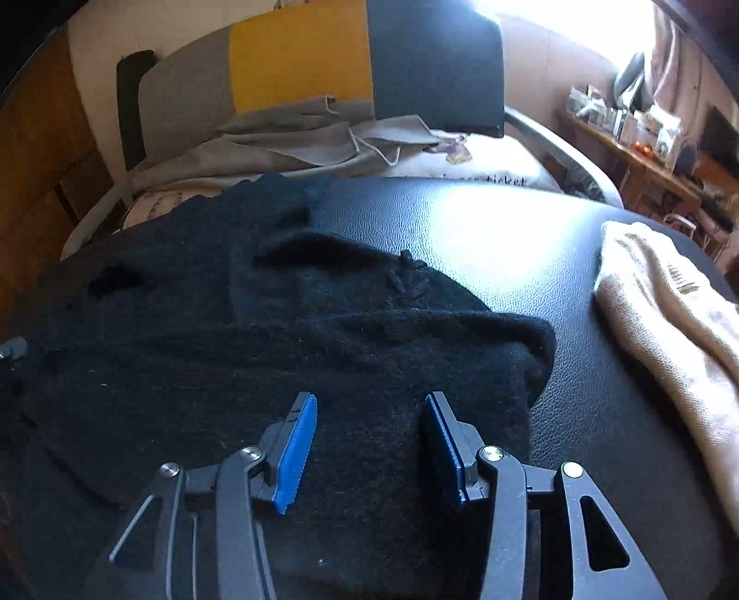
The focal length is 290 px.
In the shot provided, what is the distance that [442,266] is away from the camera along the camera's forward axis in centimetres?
18.8

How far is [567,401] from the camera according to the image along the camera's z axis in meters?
0.13

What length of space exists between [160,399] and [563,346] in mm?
237

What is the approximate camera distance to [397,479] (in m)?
0.10

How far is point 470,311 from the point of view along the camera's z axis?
140mm

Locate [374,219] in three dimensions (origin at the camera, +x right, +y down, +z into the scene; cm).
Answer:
(0.6, -8.3, 22.5)

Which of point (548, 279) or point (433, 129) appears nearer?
point (548, 279)

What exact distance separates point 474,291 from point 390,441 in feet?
0.36

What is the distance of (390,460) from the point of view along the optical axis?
10.5 cm

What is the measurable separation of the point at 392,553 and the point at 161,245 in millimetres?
293

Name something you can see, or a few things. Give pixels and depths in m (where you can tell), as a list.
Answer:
- cluttered desk (647,134)
- folded beige garment (664,304)
- black knit sweater (286,333): 0.146 m

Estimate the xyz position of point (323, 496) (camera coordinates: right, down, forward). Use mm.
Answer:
(-17, 70, 97)

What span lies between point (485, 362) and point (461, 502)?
75mm

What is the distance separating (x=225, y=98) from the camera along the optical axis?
1.722 feet

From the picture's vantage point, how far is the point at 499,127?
52.5 cm

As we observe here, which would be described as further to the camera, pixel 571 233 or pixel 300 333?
pixel 571 233

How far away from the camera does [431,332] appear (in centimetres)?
14.0

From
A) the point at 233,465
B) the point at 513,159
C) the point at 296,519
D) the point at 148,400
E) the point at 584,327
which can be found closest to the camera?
the point at 233,465
